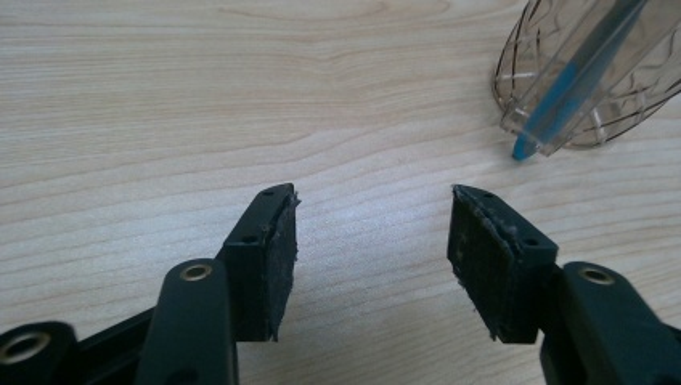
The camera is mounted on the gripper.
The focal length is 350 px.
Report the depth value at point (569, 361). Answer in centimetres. 6 centimetres.
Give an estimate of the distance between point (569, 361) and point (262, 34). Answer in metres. 0.19 metres.
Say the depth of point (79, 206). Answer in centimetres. 13 centimetres.
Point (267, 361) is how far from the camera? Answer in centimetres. 11 centimetres.
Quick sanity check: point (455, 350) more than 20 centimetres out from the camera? Nope.
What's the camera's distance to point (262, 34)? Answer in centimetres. 19 centimetres.
